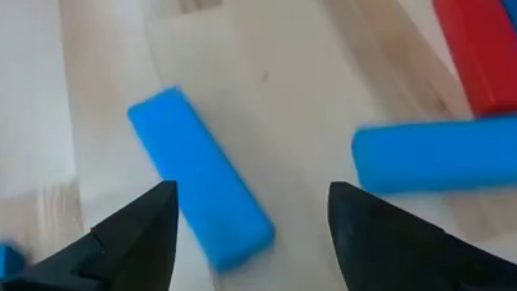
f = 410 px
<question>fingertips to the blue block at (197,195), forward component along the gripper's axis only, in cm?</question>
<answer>About 3.5 cm.</answer>
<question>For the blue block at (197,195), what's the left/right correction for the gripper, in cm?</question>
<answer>1.8 cm to the left.</answer>
